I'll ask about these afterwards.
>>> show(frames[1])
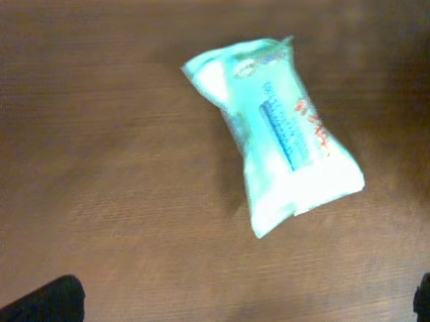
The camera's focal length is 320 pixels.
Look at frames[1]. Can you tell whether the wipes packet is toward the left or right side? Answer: right
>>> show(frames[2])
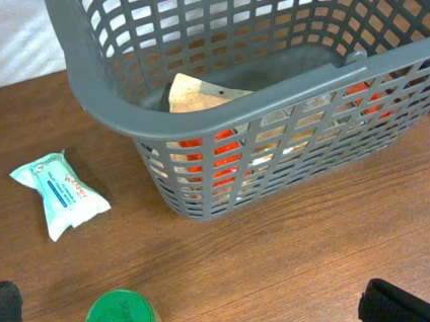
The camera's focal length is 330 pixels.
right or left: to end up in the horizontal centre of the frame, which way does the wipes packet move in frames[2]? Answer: right
